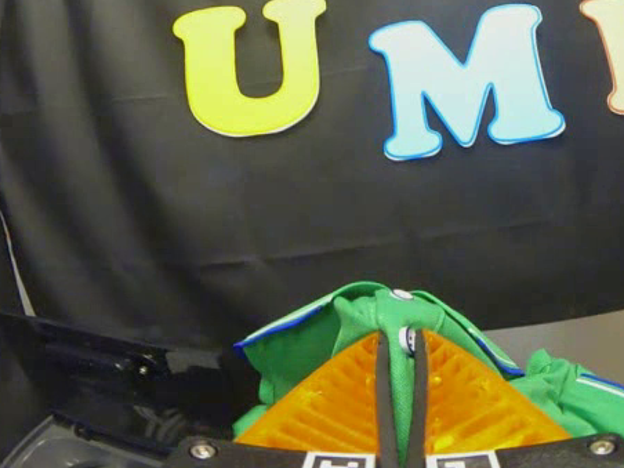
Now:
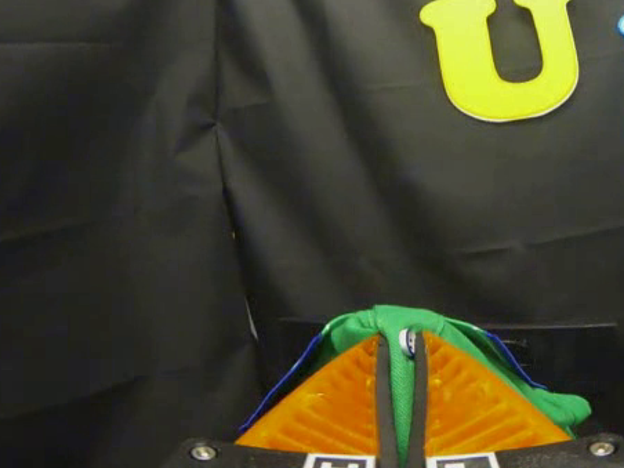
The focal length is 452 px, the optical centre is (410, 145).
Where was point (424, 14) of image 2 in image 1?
[177, 26]
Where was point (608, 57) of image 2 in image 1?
[354, 73]
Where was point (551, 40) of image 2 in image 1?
[294, 55]
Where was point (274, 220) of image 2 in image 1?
[36, 226]
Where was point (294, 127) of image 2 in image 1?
[53, 137]
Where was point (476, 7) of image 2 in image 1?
[227, 20]
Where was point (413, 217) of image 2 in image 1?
[153, 228]
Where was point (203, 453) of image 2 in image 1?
on the gripper
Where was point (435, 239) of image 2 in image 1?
[173, 251]
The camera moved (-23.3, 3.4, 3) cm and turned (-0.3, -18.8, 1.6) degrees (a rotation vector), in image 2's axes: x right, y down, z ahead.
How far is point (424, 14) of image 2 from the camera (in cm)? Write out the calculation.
In image 1: (177, 26)
Lens distortion: too large to triangulate
Depth ~ 92.3 cm
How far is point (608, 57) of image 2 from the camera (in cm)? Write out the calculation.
In image 1: (354, 73)
Lens distortion: too large to triangulate
Depth ~ 83.7 cm
